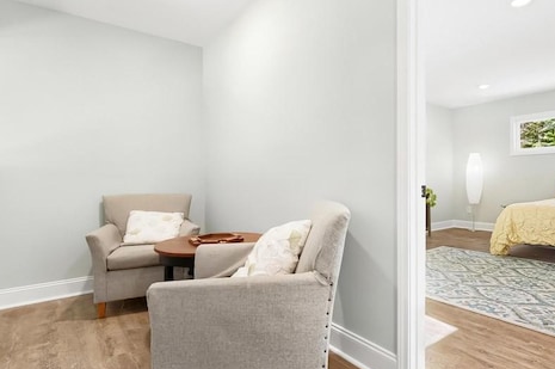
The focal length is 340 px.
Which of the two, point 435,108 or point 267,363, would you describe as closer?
point 267,363

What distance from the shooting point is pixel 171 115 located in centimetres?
380

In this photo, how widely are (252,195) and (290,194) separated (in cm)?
60

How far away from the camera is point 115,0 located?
9.85 ft

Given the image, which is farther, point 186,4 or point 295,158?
point 186,4

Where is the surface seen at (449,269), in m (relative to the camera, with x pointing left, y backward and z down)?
(-1.92, -3.60, 0.94)

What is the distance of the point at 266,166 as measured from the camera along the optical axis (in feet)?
9.11

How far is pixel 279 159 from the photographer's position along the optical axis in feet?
8.55

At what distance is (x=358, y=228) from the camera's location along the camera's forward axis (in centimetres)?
187

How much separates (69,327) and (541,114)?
6894 mm

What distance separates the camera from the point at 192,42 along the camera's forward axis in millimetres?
3833

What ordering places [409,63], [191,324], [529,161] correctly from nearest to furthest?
[191,324], [409,63], [529,161]

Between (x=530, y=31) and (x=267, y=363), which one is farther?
(x=530, y=31)

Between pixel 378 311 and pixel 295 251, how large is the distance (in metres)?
0.59

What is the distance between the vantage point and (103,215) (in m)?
3.47

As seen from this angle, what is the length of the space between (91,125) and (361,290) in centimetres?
294

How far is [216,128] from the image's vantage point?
3641 mm

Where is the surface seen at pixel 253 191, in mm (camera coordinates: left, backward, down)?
(192, -2987, 59)

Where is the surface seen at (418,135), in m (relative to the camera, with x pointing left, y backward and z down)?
(-0.68, -1.56, -0.24)

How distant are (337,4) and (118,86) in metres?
2.46

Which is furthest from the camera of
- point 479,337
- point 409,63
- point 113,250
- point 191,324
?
point 113,250

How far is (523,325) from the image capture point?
2.16 m

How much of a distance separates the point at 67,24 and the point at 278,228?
118 inches
